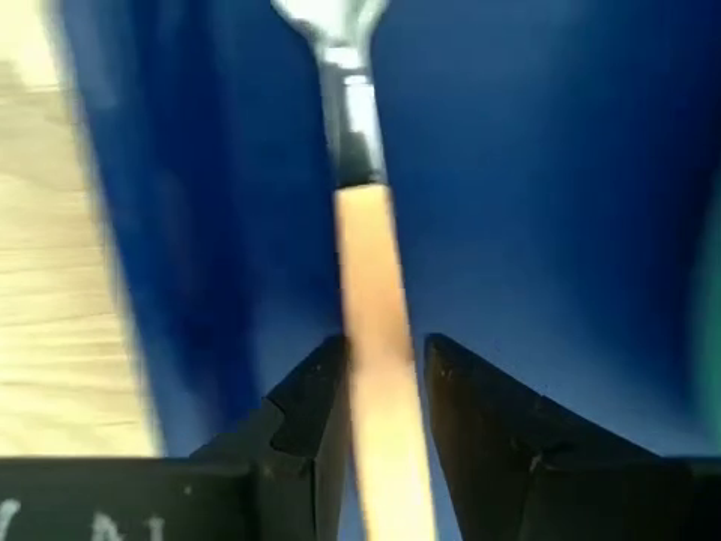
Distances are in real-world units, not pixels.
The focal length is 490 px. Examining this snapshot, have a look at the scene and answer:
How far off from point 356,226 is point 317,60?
0.106ft

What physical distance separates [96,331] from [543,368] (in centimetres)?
11.5

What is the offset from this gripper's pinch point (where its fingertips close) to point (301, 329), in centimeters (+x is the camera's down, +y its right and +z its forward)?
(-0.6, -1.9, 0.6)

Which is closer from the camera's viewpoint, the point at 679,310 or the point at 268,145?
the point at 268,145

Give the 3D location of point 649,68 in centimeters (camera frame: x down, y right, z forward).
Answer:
(-4.4, 6.2, 10.7)

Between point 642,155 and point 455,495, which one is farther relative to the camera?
point 642,155

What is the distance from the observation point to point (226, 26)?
88 mm

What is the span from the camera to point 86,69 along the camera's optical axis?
8.3 cm

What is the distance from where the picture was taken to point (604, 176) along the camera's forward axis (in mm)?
115

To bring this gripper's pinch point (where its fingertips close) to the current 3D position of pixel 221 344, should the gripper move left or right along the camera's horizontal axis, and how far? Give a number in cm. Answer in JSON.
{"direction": "left", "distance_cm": 3.8}

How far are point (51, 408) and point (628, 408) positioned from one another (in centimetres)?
15.9

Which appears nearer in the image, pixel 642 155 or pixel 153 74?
pixel 153 74

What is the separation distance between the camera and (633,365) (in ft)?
0.464

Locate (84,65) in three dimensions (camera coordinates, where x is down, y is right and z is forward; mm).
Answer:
(-36, -48, 83)

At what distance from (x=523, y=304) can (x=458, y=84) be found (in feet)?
0.188

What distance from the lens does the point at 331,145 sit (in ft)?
0.326

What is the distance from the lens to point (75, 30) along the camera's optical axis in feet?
0.265

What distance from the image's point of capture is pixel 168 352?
108mm

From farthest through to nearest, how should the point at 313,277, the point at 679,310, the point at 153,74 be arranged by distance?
the point at 679,310
the point at 313,277
the point at 153,74

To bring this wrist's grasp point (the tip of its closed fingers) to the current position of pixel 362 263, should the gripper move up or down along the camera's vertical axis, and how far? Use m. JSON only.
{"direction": "up", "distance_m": 0.022}

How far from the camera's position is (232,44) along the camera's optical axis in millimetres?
89

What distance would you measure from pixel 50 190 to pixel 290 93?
0.052m

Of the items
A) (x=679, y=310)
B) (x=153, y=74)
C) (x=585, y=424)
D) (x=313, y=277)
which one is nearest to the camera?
(x=585, y=424)

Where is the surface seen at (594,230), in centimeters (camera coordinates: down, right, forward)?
(-1.0, 5.7, 12.1)

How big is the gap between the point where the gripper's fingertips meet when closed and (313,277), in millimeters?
24

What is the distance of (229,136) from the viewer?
9.6cm

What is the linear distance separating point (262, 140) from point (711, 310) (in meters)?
0.128
